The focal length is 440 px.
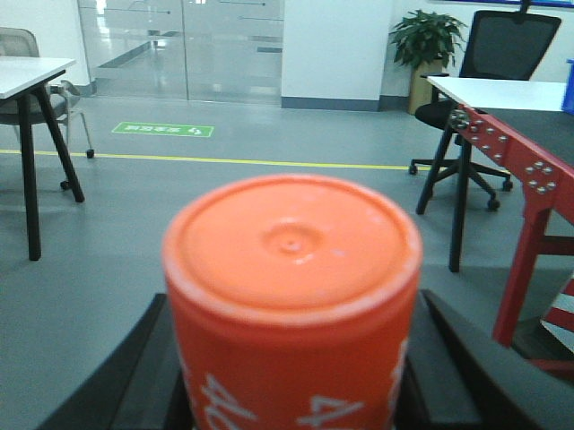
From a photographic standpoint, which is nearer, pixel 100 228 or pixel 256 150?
pixel 100 228

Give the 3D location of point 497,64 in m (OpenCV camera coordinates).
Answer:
(1.251, -0.799, 2.655)

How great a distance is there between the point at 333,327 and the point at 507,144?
1232 mm

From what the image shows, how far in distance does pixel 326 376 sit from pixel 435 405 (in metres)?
0.03

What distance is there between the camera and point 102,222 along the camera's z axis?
2261 millimetres

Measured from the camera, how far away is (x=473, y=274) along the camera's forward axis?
1.99m

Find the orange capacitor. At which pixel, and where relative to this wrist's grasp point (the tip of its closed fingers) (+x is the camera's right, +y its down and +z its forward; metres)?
(291,296), offset (0.001, -0.015, -0.050)

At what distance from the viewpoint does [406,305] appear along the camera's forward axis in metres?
0.08

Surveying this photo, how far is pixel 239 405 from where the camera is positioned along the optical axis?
0.07m

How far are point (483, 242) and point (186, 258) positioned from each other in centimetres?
239.7

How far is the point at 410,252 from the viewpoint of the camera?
0.08m

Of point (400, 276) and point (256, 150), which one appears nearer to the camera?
point (400, 276)

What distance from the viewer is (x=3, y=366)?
141.7cm

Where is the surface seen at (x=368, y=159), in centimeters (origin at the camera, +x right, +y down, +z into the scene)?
(59.4, -28.7, 322.3)

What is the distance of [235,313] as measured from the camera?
0.224 ft

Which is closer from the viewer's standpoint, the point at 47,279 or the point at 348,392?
the point at 348,392

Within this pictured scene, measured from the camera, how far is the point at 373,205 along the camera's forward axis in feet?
0.29

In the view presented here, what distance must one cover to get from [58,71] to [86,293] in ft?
3.39
